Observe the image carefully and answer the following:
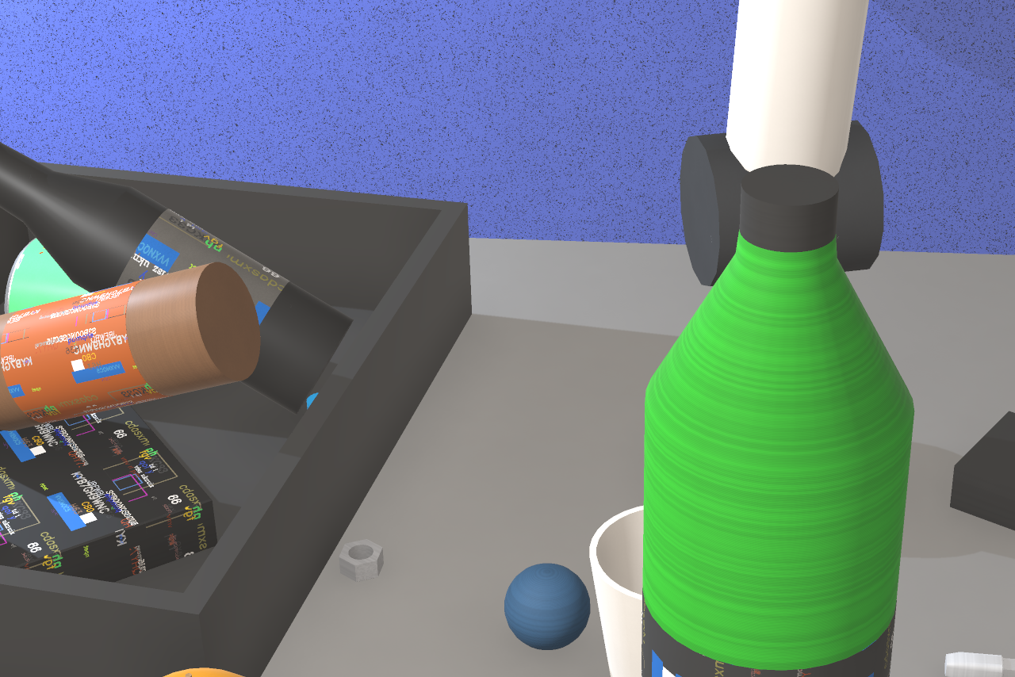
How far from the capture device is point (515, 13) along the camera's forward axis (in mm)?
1506

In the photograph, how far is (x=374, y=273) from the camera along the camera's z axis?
115.2cm

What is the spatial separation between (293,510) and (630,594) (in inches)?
7.28

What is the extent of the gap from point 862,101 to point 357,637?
0.780m

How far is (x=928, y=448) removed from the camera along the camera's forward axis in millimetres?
1021

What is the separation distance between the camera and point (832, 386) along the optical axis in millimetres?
591

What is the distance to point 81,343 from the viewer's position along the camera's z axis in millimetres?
938

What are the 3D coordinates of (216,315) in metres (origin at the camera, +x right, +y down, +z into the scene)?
(-0.142, -0.011, 0.931)

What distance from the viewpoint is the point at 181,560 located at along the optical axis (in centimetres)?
94.6

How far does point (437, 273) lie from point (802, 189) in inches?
20.10

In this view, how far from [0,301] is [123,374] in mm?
280

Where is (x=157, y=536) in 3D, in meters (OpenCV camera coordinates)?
(-0.171, 0.097, 0.933)

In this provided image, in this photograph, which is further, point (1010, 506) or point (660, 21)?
point (660, 21)

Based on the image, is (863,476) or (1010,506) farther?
(1010,506)

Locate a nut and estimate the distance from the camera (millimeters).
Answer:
(361, 560), 930 millimeters

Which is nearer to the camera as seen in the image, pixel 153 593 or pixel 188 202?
pixel 153 593

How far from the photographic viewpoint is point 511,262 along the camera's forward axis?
121.9 centimetres

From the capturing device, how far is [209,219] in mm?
1165
